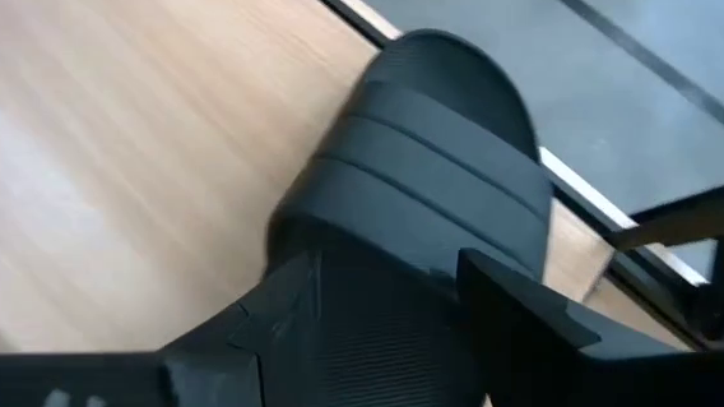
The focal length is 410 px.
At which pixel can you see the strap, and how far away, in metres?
(414, 200), 0.144 metres

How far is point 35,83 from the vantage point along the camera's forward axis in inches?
7.97

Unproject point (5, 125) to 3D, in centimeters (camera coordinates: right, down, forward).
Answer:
(-17.3, -3.8, 19.6)

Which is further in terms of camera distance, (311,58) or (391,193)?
(311,58)

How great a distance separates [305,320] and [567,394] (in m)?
0.047

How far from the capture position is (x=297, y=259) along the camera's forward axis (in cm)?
9.7

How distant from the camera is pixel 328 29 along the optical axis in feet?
0.769

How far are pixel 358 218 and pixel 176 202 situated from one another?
112 millimetres

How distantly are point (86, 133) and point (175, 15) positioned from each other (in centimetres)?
8.0

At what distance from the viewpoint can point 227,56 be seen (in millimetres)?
222

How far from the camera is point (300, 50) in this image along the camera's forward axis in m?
0.229

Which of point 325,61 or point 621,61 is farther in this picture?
point 621,61

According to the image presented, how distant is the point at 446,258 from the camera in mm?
141

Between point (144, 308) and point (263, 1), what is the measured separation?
17.4cm

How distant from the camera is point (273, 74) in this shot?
0.224m

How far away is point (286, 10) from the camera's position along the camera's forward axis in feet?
0.767

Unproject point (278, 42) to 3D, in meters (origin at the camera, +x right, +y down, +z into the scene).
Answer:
(-0.047, -0.090, 0.228)

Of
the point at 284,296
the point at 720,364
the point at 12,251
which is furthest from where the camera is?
the point at 12,251
